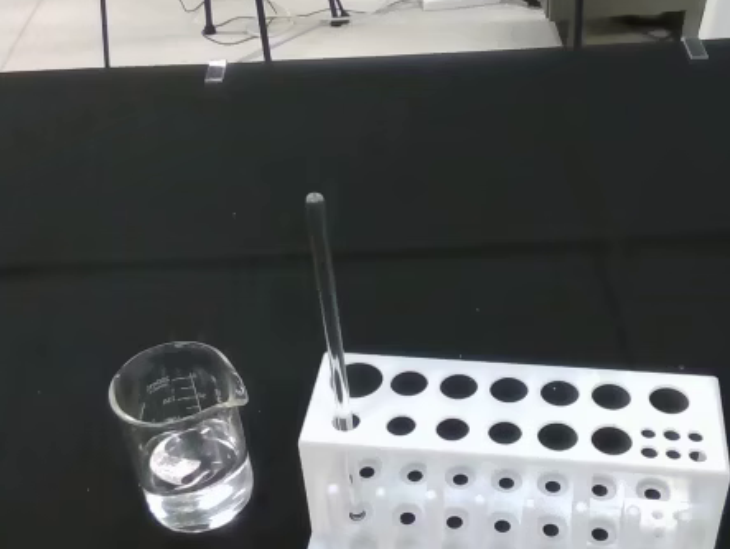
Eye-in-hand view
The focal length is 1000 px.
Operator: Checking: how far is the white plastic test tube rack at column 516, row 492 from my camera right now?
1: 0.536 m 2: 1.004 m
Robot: 1
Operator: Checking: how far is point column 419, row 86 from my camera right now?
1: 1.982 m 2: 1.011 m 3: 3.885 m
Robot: 2
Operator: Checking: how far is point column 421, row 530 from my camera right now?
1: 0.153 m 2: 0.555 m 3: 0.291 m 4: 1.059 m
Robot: 2
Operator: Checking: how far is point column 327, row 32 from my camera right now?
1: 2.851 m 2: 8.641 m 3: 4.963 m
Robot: 1
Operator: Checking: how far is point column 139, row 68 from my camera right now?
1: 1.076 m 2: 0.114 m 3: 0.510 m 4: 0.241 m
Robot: 1
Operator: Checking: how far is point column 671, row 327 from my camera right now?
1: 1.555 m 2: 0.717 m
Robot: 2
